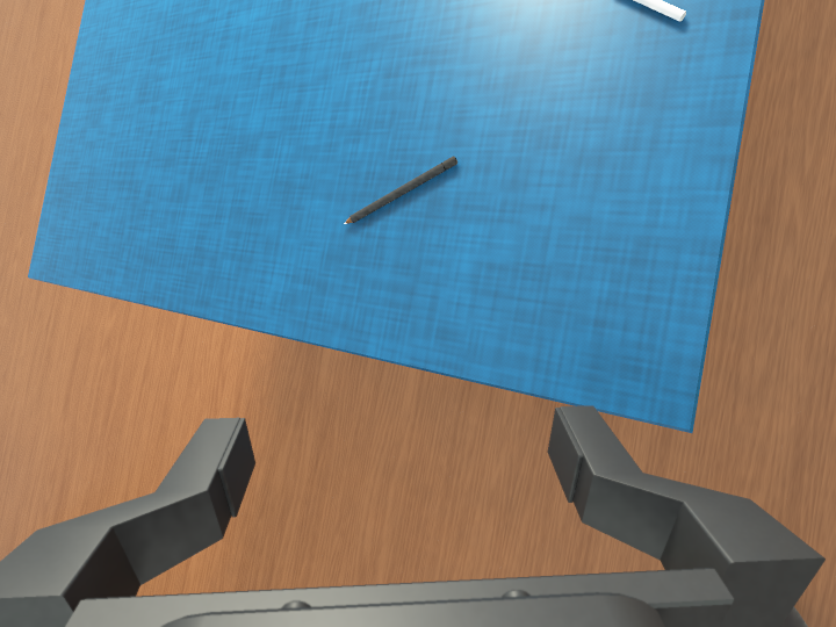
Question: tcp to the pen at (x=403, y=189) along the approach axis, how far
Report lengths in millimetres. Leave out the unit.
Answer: 292

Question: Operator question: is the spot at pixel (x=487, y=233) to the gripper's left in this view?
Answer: no

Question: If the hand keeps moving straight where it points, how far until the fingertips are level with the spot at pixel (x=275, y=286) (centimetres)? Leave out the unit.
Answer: 31.5

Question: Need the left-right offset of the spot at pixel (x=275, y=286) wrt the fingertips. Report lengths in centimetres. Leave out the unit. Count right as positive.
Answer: -12.0

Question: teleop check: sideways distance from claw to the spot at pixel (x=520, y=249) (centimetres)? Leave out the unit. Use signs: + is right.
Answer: +9.1

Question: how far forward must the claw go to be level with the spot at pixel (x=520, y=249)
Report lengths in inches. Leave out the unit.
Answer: 8.8

